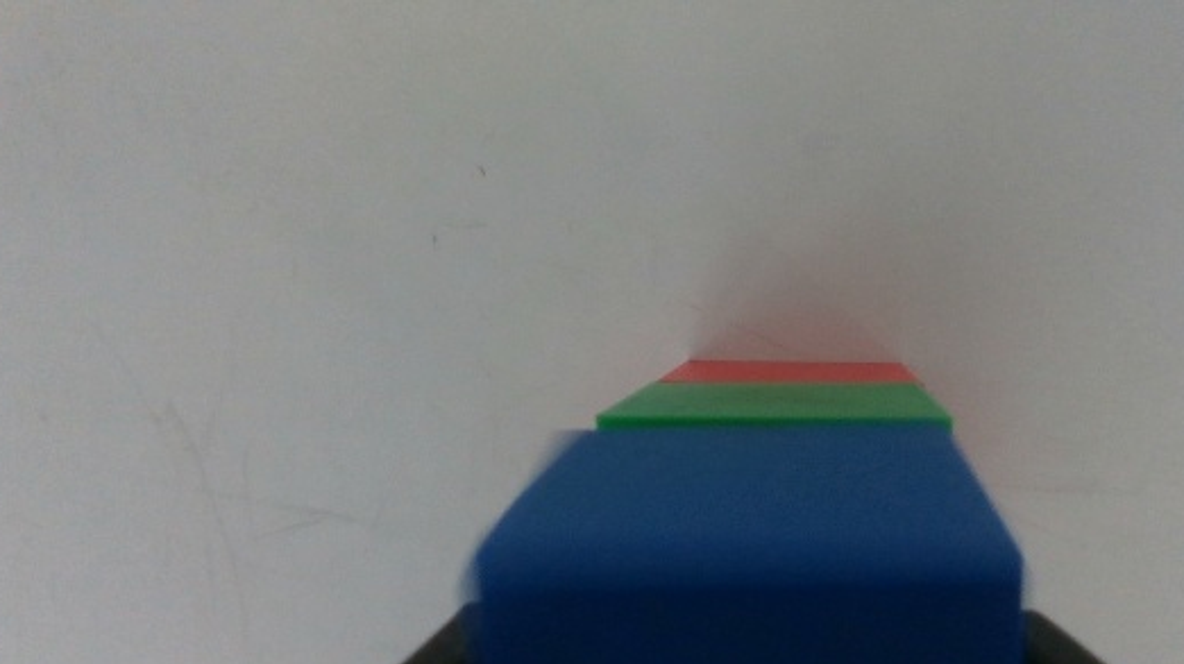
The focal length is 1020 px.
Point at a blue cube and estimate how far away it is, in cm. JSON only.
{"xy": [745, 633], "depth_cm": 9.7}
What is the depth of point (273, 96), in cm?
24.2
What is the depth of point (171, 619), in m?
0.255
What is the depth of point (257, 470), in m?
0.251
